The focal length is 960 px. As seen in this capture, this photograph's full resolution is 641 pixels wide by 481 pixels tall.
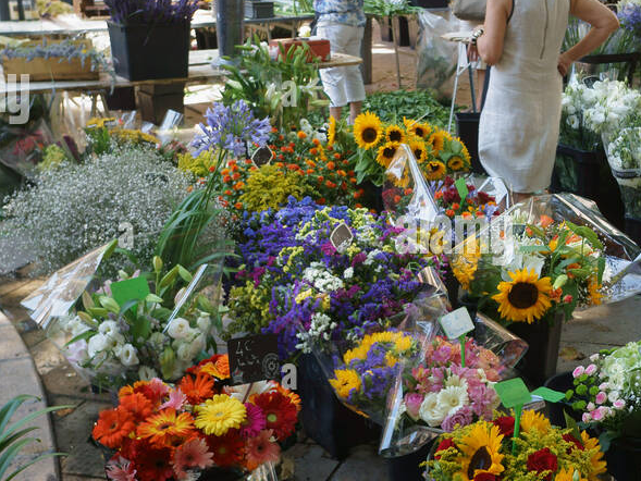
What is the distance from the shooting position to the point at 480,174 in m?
6.26

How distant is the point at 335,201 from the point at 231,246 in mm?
808

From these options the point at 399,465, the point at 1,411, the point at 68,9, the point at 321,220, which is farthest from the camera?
the point at 68,9

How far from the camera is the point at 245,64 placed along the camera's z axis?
17.4 ft

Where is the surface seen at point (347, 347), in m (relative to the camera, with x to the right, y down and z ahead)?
(0.09, 0.35, 3.10)

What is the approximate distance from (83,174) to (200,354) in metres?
1.17

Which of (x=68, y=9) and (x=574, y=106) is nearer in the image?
(x=574, y=106)

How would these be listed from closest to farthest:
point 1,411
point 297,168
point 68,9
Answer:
point 1,411
point 297,168
point 68,9

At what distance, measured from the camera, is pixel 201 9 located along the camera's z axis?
9.92m

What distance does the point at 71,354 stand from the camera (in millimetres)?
3247

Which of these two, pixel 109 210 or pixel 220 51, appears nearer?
pixel 109 210

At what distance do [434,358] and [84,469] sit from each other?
1354 millimetres

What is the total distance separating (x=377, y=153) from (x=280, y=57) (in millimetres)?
1486

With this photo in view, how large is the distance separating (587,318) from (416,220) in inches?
56.2

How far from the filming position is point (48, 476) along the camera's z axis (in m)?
3.25

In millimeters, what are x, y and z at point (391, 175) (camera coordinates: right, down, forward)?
(293, -266, 3962)

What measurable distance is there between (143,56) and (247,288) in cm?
292

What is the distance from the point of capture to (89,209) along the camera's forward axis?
3.82 meters

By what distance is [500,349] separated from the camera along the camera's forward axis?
312 cm

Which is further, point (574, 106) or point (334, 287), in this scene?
point (574, 106)

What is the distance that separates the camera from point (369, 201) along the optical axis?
474cm

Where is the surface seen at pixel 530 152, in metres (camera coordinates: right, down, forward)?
(1.02, -0.43, 4.59)

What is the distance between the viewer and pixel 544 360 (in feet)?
12.0
